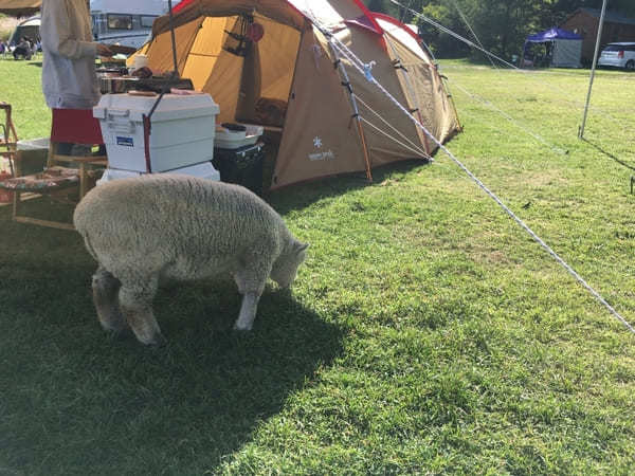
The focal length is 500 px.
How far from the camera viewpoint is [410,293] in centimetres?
390

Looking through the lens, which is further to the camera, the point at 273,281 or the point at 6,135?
the point at 6,135

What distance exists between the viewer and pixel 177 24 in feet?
22.5

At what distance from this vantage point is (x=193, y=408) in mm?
2639

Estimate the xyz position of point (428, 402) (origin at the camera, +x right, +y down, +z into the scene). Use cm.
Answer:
(61, 91, 274)

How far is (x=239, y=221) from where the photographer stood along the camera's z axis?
304 centimetres

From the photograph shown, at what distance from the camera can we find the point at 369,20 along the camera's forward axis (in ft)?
24.3

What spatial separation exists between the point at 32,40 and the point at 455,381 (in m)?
33.2

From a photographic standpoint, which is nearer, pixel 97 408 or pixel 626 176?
pixel 97 408

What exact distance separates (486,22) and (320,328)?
3940cm

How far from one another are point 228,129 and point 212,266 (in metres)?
2.43

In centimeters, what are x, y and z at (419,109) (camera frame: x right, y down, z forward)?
(161, -203, 788)

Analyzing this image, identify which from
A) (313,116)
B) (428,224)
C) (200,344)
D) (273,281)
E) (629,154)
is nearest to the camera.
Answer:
(200,344)

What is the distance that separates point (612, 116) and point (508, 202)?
7942mm

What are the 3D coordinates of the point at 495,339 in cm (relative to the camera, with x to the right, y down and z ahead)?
(119, 68, 333)

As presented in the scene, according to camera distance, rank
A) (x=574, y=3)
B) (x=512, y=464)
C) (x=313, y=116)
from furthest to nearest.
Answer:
1. (x=574, y=3)
2. (x=313, y=116)
3. (x=512, y=464)

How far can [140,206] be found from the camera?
2.71 meters

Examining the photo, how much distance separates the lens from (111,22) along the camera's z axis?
22.1m

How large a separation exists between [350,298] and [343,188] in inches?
109

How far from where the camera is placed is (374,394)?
2.81 metres

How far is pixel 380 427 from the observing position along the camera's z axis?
257cm

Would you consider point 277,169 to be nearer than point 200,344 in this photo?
No

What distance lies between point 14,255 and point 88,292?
3.63ft
